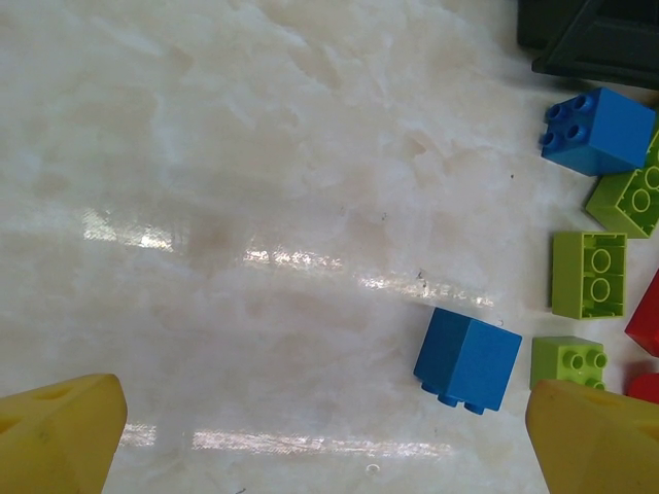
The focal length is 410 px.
For the longer lime brick near 589,274 to switch to the other side of the gripper, must it move right or left in the camera's view?
Answer: left
If an object at the centre and the small lime brick near 569,362 were listed from right to left, would the small lime brick near 569,362 be listed before or after the centre object?
Answer: before
To bring the small lime brick near 569,362 and the gripper together by moving only the small lime brick near 569,362, which way should it go in the camera view: right or left?
Answer: left
Hit the longer lime brick near 589,274 sideways toward the farthest side edge of the frame. Which way is that, right or left?
Answer: left
Which of the longer lime brick near 589,274 or the small lime brick near 569,362 sits with a smaller gap to the image's upper border?
Answer: the longer lime brick
